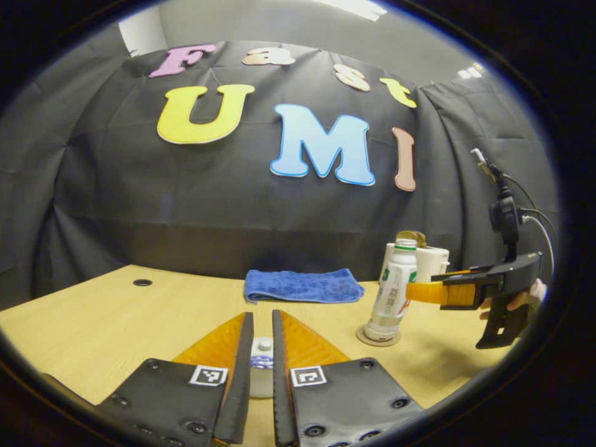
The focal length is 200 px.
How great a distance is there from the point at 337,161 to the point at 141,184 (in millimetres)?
689

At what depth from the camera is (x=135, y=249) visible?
0.521 meters

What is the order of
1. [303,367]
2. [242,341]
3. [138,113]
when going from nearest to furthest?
[303,367] < [242,341] < [138,113]

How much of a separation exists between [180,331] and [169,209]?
445mm

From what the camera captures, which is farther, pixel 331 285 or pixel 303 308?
pixel 331 285

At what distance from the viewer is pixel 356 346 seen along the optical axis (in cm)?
27.9

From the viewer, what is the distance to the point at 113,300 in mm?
265

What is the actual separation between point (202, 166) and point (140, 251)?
1.335ft

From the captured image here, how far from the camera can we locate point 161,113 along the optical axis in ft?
1.687

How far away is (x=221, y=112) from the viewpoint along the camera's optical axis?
58.2 centimetres

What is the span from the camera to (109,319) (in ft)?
0.639

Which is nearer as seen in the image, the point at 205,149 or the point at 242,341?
the point at 242,341

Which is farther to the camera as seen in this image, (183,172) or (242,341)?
(183,172)

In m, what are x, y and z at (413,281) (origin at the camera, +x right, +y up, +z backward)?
(0.199, -0.105, -0.279)

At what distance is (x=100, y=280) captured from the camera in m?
0.334

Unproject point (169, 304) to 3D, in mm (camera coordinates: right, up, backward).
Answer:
(-282, -211, -345)

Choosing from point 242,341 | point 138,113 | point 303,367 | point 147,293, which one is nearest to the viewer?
point 303,367

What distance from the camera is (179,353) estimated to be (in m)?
0.191

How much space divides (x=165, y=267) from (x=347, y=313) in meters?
0.605

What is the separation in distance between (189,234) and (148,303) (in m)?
0.295

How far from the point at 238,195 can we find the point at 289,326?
542 mm

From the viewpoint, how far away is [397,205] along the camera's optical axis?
0.740 metres

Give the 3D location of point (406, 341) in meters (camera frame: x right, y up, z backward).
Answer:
(0.227, -0.247, -0.277)
